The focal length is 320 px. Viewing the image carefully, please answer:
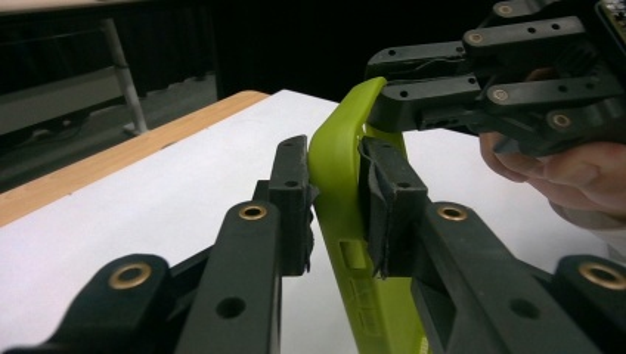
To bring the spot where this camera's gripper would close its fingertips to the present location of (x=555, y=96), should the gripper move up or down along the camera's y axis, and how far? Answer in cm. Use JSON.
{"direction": "up", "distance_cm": 3.2}

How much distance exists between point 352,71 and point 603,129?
1.236m

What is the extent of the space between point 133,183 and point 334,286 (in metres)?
0.264

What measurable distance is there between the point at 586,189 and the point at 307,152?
0.414 feet

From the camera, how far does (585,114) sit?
117 millimetres

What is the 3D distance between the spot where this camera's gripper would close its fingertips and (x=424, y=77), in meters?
0.069

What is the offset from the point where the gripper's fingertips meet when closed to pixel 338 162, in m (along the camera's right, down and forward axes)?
(-0.002, -0.006, -0.017)

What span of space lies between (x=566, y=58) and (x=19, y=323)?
37.3 centimetres

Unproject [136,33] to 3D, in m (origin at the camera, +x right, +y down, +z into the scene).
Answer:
(-1.108, -0.908, 1.999)

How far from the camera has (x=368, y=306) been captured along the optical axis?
11.3 centimetres

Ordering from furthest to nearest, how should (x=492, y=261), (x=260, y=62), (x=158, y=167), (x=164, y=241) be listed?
1. (x=260, y=62)
2. (x=158, y=167)
3. (x=164, y=241)
4. (x=492, y=261)

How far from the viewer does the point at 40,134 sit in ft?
5.688

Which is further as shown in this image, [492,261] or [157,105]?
[157,105]

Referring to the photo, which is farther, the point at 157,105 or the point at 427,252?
the point at 157,105

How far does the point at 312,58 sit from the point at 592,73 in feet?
4.395

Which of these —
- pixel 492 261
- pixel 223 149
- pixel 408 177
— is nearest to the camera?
pixel 492 261

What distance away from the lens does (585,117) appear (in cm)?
11.7

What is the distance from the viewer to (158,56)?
216.9 centimetres

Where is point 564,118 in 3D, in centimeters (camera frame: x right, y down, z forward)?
(9.3, -2.2, 11.7)

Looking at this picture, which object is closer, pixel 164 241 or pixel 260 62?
pixel 164 241

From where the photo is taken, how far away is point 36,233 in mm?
303

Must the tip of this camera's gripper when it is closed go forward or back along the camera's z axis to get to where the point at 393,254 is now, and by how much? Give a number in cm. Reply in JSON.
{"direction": "back", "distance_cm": 2.6}

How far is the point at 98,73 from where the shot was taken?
5.100 ft

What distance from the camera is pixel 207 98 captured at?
2.239 m

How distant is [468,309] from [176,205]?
0.335 meters

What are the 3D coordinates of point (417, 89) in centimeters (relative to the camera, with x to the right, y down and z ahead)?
(4.2, -3.5, 12.7)

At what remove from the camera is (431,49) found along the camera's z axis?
0.143 meters
